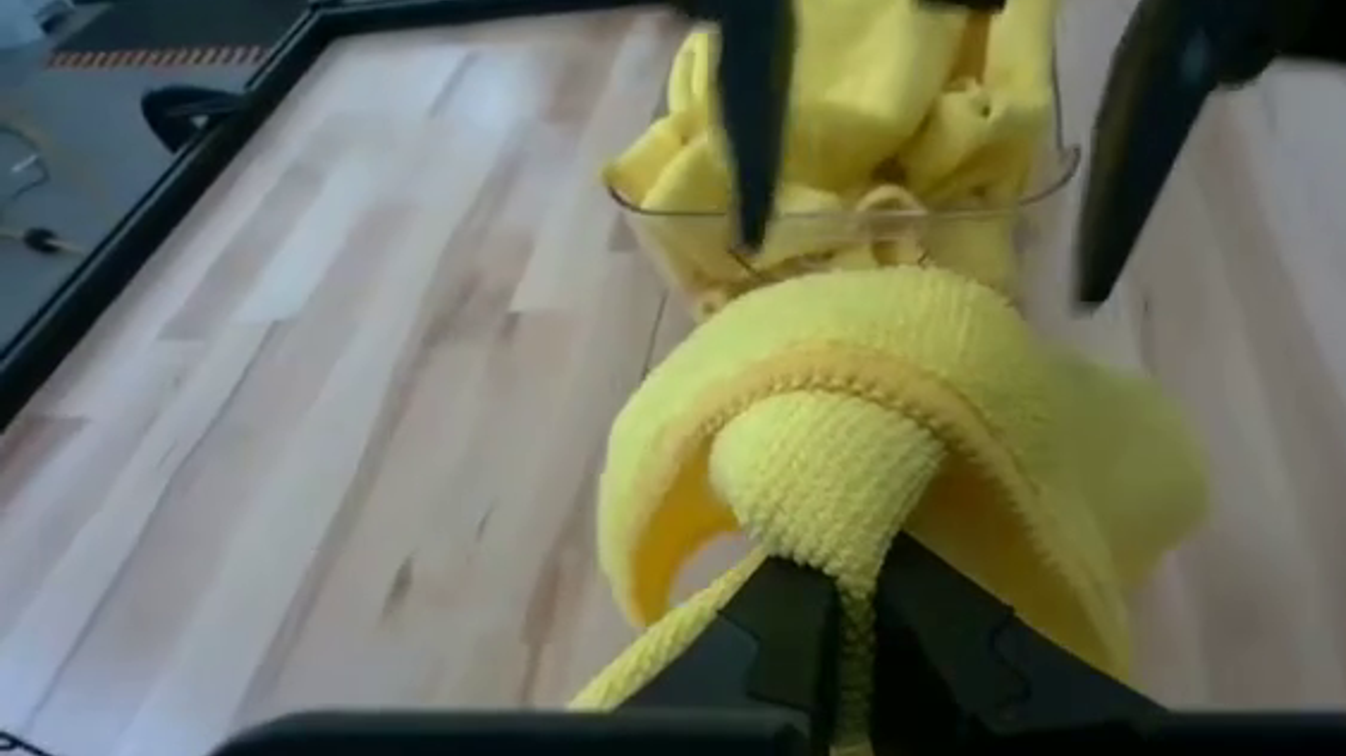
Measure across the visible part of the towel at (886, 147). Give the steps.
Real size ≈ 17.0 cm
Edges: (632, 147), (1053, 147)
Size in pixels = 1053 − 632 = 421 px
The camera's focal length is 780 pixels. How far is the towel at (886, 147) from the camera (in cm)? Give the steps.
Depth = focal length × real size / size in pixels = 780 × 17.0 / 421 = 31.5 cm
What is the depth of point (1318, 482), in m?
0.285
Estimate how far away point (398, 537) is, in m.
0.335
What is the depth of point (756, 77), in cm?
13.5
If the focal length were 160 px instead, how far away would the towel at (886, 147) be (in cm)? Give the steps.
Depth = focal length × real size / size in pixels = 160 × 17.0 / 421 = 6.5 cm
